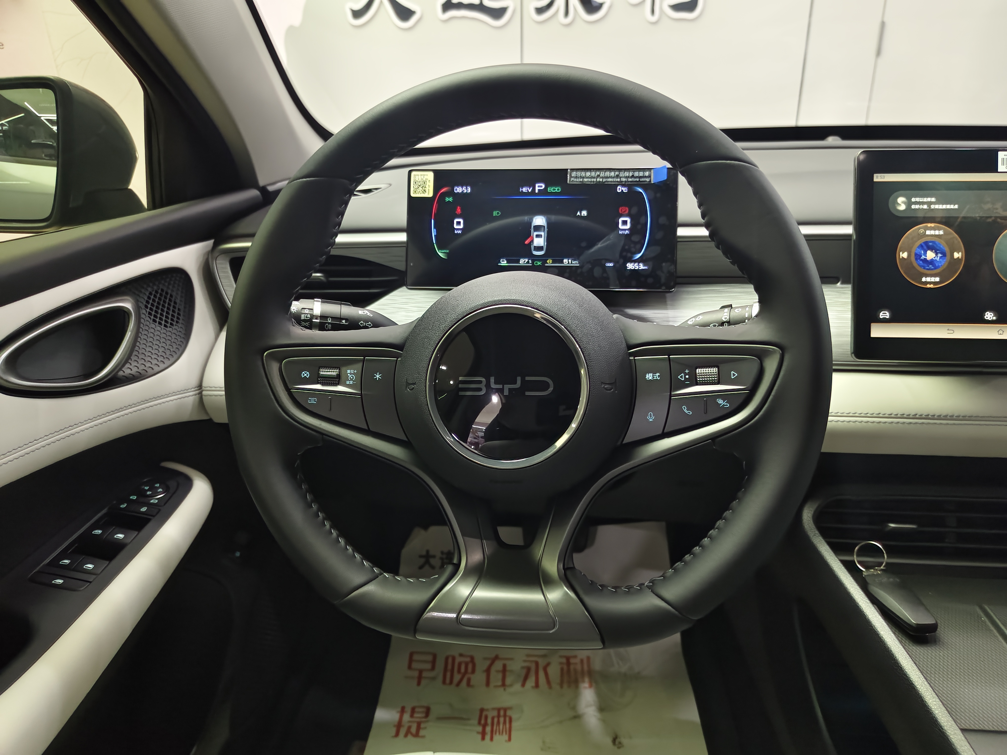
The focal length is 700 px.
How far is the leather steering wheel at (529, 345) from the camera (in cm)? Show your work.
Opposite edges: (225, 360), (833, 360)
Physical span ≈ 39.8 cm
Span in pixels = 833 - 225 = 608 px
Distance = focal length × physical span / span in pixels = 700 × 39.8 / 608 = 45.8 cm
